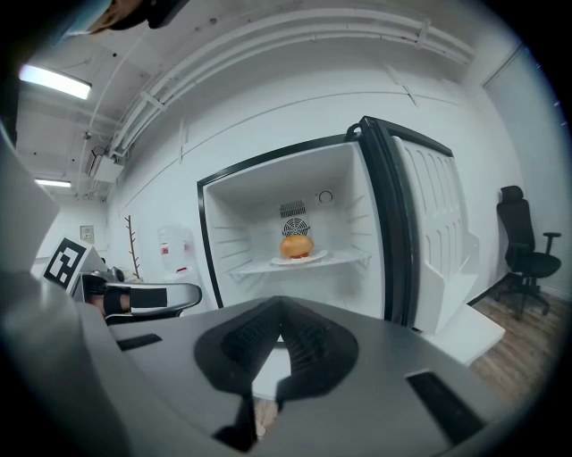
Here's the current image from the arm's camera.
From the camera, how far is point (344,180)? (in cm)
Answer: 34.3
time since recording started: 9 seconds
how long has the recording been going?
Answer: it's been going for 9 seconds.
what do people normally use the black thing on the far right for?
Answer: it's an office chair, so it's for sitting on, usually at a desk.
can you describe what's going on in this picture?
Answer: a wide fisheye view from a gripper looks toward an open, mostly empty fridge with a round orange-brown item on a white plate inside. the room has white walls, pipes along the ceiling and a black office chair off to the right. part of the gripper fills the bottom of the view, and there's a black and white square marker on the left.
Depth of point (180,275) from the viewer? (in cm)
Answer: 103.0
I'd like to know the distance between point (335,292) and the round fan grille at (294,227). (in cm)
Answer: 27.4
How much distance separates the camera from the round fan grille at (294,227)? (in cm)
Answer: 46.8
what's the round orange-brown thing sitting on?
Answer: a white plate on a shelf
